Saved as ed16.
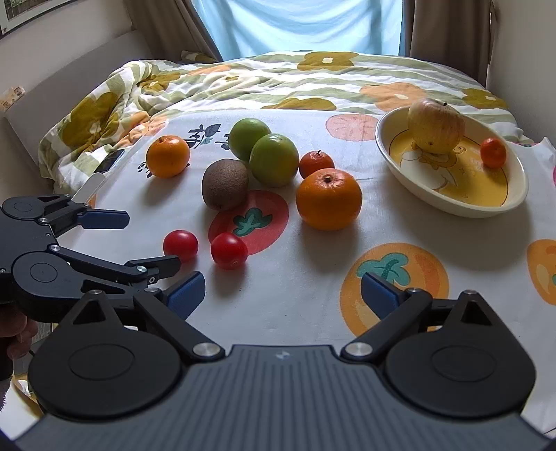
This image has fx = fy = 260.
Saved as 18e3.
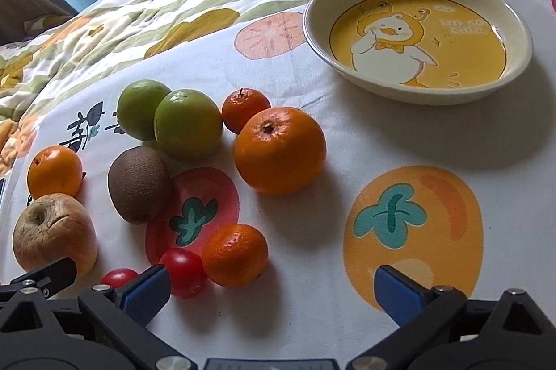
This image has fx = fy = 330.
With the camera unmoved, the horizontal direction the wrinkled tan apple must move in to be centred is right.
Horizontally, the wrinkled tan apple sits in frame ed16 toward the right.
